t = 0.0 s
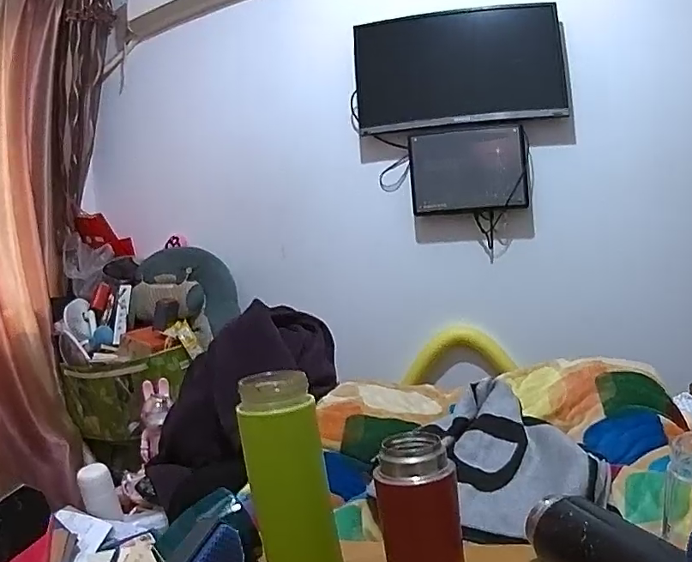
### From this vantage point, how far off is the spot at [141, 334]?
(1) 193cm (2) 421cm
1

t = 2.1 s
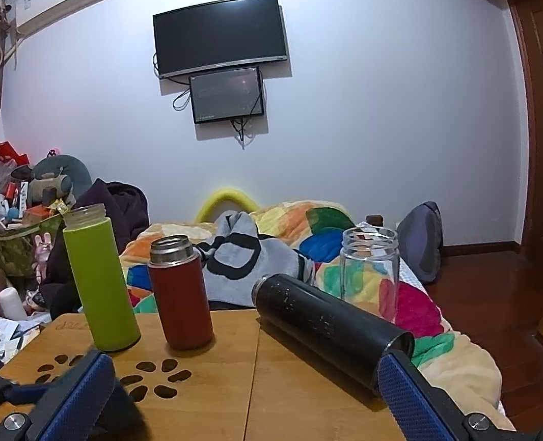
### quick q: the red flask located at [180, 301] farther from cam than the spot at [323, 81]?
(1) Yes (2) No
2

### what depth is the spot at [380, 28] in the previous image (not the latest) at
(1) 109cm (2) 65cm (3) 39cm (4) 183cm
4

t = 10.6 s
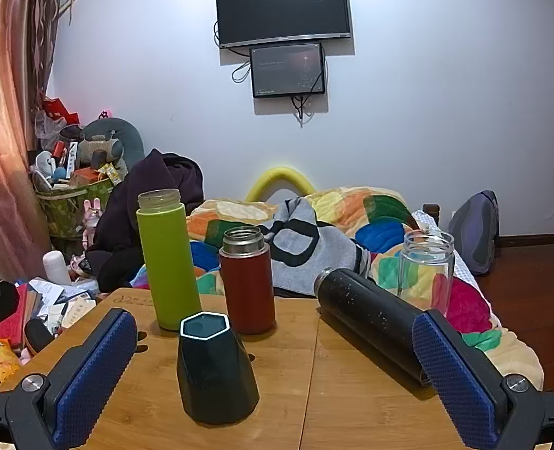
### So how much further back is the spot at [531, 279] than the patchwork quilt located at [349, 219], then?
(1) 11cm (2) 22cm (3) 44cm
3

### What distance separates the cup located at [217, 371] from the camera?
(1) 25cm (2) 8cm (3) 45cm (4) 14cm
1

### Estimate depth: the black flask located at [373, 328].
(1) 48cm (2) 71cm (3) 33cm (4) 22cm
3

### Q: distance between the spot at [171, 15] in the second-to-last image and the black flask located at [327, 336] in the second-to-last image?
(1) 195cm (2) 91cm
1

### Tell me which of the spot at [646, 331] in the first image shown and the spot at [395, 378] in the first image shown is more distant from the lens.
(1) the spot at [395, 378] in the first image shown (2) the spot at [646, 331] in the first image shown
1

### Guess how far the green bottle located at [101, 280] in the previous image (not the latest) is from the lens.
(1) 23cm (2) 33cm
2

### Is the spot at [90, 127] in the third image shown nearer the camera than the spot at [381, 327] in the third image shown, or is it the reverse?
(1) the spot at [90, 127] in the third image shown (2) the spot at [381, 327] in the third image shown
2

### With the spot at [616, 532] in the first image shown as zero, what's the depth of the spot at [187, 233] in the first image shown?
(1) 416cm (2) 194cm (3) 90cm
2

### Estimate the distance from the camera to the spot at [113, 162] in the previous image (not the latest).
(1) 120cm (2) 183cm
2

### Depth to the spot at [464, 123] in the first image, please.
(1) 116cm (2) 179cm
2

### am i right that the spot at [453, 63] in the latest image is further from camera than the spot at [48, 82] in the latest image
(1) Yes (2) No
2

